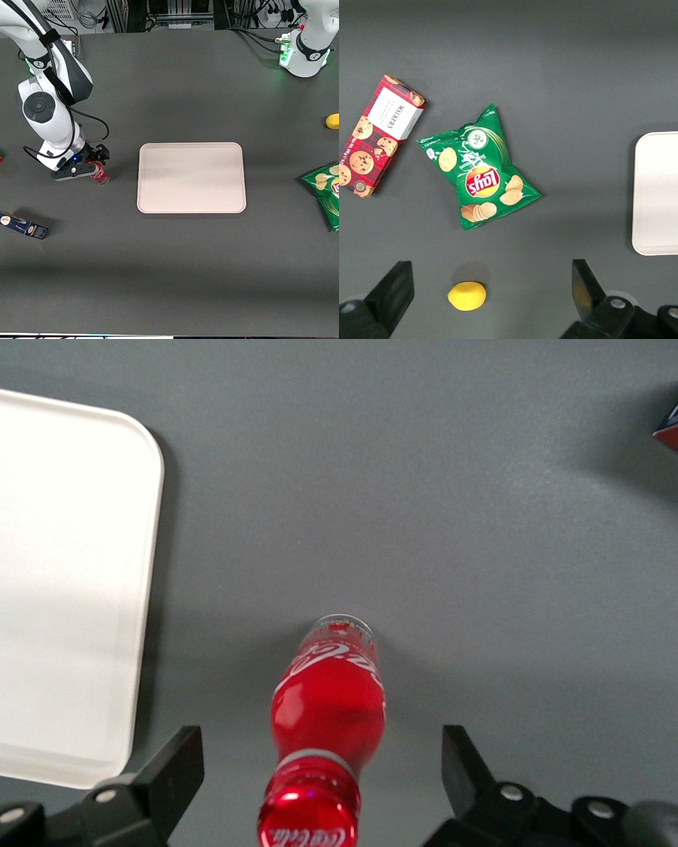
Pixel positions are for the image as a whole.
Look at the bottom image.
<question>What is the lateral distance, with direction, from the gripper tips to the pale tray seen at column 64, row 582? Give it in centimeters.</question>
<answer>It's 18.9 centimeters left.</answer>
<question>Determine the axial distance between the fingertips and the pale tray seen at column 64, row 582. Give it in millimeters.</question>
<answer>137 millimeters from the fingertips.</answer>
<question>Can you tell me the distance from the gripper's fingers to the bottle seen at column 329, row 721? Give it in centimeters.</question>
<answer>That's about 0.7 centimeters.</answer>
